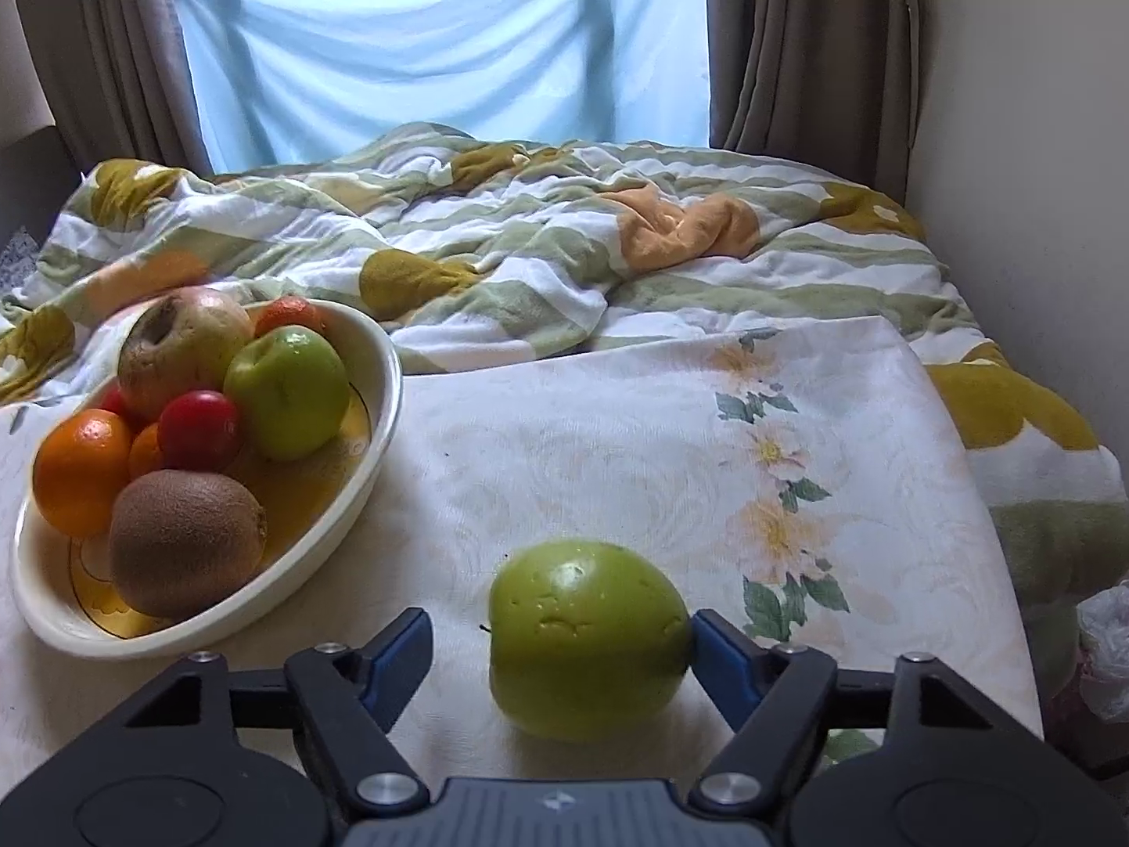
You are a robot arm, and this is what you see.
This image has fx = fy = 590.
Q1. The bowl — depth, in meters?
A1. ~0.166 m

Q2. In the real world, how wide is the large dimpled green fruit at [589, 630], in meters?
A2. ~0.044 m

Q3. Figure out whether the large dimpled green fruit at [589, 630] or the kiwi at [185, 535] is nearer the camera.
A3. the large dimpled green fruit

